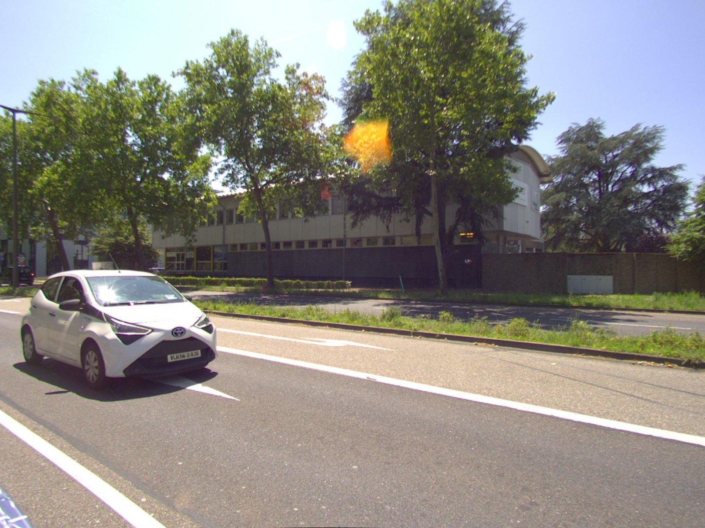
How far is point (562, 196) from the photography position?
4886 centimetres

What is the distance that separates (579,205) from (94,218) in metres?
48.8

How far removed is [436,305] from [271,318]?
7.90 m

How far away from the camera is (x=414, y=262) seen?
3176 cm

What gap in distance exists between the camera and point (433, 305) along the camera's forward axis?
17.8 m

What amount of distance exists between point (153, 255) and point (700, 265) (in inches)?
2184

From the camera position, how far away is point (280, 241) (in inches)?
1528

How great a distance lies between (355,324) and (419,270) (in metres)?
21.3

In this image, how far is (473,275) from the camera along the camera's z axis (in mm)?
29321

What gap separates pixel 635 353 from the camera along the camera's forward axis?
7.14 metres

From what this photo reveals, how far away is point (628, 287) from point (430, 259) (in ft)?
38.1

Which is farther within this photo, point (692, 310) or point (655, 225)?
point (655, 225)

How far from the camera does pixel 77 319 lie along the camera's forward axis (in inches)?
220

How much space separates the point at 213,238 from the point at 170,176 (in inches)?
462

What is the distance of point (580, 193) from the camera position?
49.5 metres

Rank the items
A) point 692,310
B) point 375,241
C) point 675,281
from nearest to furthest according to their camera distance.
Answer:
point 692,310 < point 675,281 < point 375,241

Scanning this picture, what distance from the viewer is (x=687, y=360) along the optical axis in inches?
265

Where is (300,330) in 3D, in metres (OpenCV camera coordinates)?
(-1.26, 1.55, 10.51)

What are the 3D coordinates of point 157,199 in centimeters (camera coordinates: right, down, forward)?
(-1431, -458, 3159)

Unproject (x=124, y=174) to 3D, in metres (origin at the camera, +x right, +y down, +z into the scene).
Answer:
(-16.99, -6.45, 31.84)

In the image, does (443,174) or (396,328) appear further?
(443,174)

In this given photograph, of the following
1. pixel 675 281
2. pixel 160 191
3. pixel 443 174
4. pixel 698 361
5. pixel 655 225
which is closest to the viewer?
pixel 698 361

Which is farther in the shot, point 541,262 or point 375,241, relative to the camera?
point 375,241
